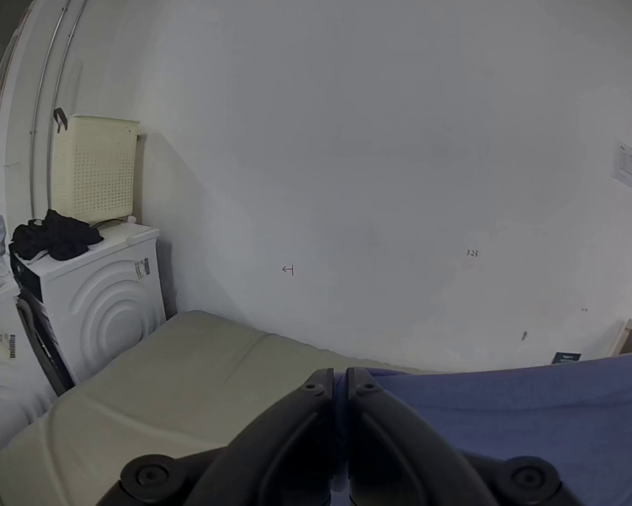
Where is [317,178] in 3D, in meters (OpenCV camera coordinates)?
(0.003, -0.260, 0.888)

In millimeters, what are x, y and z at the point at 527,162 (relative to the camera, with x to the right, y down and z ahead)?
(697, -311, 647)

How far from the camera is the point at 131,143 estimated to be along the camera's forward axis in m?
0.987

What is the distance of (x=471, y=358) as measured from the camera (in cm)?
87.3

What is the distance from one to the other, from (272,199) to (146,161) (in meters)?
0.769

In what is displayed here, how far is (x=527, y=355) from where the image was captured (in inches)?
31.19

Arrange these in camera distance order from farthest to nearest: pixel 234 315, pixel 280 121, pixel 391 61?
pixel 234 315 > pixel 280 121 > pixel 391 61

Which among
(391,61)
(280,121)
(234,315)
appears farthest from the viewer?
(234,315)

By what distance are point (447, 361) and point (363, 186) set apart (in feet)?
2.497

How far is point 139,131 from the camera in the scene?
1084 millimetres

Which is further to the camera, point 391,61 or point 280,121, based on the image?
point 280,121

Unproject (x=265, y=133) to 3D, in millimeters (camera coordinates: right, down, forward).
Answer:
(-195, -442, 900)

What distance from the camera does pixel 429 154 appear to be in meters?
0.754

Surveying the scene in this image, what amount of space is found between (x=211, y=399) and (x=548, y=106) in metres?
1.456

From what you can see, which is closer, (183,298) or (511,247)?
(511,247)

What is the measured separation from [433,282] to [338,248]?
1.187 ft

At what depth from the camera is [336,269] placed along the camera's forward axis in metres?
0.950

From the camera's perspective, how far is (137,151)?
1.117 metres

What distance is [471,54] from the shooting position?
0.608 m

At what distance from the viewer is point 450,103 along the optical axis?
0.685m

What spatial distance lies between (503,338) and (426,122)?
2.837ft

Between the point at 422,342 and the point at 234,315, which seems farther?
the point at 234,315

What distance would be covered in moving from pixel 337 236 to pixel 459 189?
0.453m
